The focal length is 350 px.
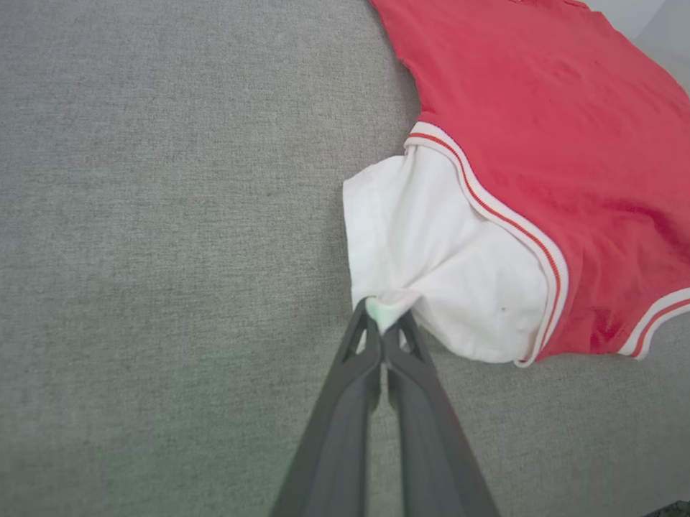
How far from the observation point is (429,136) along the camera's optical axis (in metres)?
0.174

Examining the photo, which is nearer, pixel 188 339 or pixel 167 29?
pixel 188 339

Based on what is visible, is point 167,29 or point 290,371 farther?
point 167,29

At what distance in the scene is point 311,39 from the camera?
0.234 m

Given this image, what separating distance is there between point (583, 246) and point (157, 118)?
228 mm

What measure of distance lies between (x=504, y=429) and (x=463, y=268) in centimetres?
7.9

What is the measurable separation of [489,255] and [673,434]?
145 mm

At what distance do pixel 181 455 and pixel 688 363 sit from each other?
25.9 cm

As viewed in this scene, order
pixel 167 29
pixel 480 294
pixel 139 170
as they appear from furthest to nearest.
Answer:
1. pixel 167 29
2. pixel 139 170
3. pixel 480 294

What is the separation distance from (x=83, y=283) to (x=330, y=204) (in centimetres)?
10.9

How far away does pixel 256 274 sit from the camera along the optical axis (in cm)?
16.3

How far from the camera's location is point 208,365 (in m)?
0.149

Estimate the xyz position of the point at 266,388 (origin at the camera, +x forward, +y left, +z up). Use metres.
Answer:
(0.149, 0.032, -0.053)

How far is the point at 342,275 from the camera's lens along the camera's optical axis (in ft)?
0.550

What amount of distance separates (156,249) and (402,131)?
14.2 centimetres

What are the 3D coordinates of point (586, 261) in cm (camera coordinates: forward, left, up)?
(16.7, -12.3, -0.2)

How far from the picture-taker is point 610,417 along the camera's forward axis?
0.529 feet

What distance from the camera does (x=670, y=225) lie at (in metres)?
0.196

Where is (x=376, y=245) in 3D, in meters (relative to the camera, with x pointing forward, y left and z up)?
(0.148, -0.013, 0.006)

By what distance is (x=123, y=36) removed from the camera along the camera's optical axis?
0.706ft

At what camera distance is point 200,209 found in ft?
0.557

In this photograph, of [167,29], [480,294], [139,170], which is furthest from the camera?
[167,29]

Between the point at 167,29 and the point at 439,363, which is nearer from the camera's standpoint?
the point at 439,363
